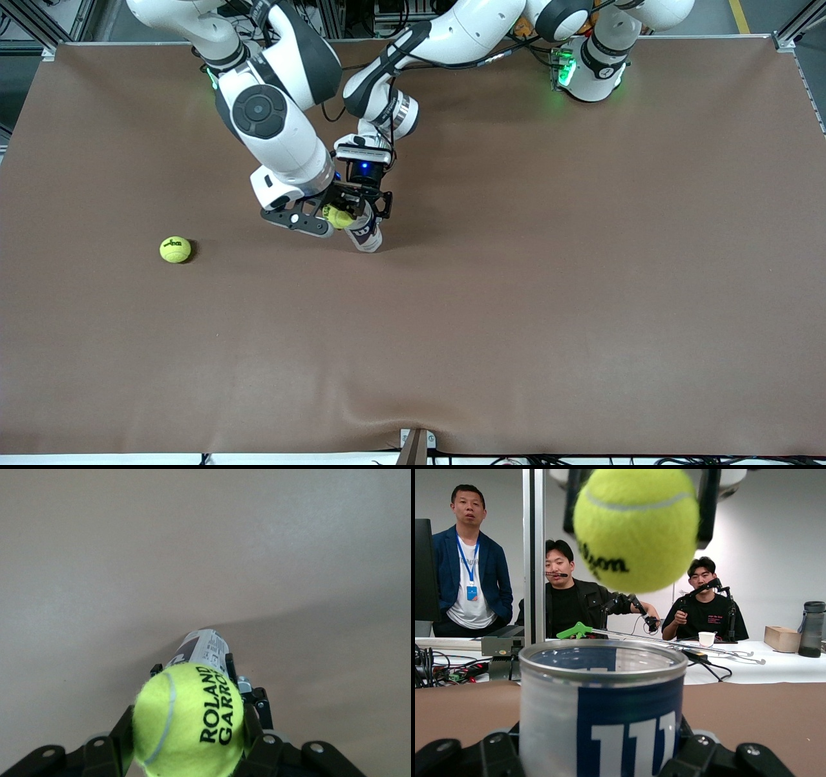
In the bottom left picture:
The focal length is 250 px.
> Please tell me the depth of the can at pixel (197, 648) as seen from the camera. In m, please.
0.240 metres.
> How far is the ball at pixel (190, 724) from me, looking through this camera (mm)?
117 millimetres.
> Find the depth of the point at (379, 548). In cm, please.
36.7 centimetres.
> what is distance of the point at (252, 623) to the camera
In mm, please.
404 millimetres.
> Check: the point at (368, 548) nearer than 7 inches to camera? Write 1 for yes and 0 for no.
0
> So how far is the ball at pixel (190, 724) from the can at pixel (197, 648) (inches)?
4.9 inches.
